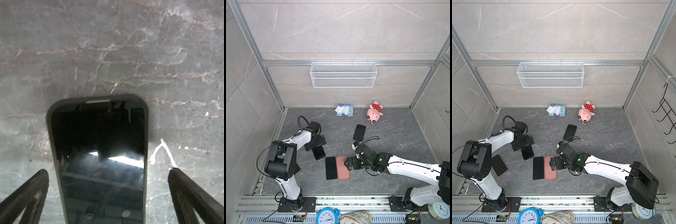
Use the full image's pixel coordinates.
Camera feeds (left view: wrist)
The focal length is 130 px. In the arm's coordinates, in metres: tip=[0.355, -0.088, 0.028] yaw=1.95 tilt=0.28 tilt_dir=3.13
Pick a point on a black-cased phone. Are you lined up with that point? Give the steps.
Black-cased phone: pixel (97, 136)
Spot straight below the gripper: (106, 168)
Error right in the image ≈ -0.008 m
Error up in the image ≈ 0.029 m
Image right, in the arm's axes = (cos(yaw), sin(yaw)) = (cos(1.95), sin(1.95)) = (-0.370, 0.929)
Image up, in the arm's axes = (-sin(yaw), cos(yaw)) = (-0.929, -0.370)
Move = error right × image right + error up × image up = -0.008 × (-0.370, 0.929) + 0.029 × (-0.929, -0.370) = (-0.024, -0.018) m
Goal = tip + move = (0.355, -0.088) + (-0.024, -0.018) = (0.331, -0.106) m
Distance to move = √((-0.024)² + (-0.018)²) = 0.030 m
Lined up (within 0.02 m)? 0.030 ≥ 0.02, so no
